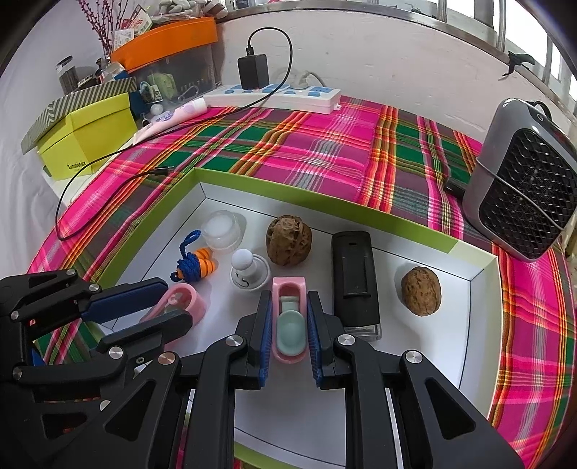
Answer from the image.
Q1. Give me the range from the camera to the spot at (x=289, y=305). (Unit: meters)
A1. 0.113 m

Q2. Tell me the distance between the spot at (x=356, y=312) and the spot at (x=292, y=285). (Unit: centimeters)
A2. 3.6 cm

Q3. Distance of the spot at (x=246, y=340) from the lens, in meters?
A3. 0.079 m

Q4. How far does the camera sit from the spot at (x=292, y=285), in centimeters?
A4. 11.6 cm

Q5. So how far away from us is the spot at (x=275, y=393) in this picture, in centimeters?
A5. 10.0 cm

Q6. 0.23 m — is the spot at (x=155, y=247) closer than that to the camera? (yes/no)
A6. Yes

